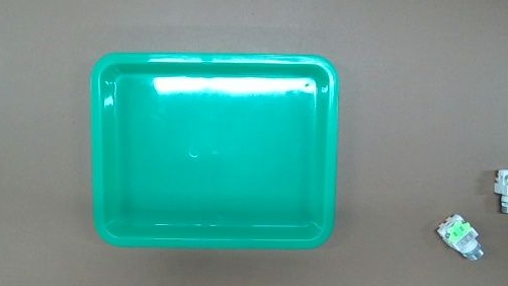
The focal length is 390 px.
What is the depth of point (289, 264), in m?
0.576
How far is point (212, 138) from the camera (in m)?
0.558
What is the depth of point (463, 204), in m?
0.568
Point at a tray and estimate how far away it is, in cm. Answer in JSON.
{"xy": [216, 144], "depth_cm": 55.8}
